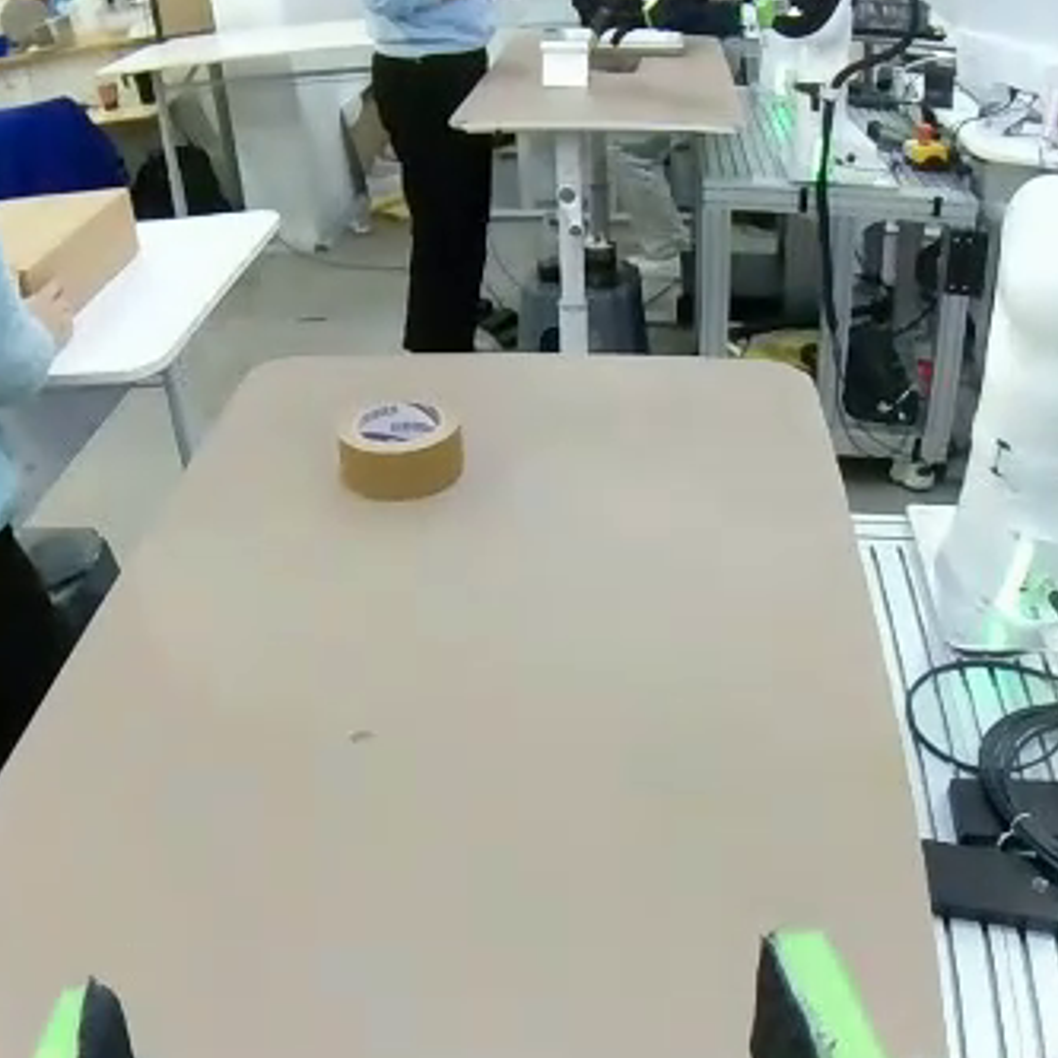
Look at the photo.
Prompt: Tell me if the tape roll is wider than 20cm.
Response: no

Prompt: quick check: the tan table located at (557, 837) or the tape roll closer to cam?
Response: the tan table

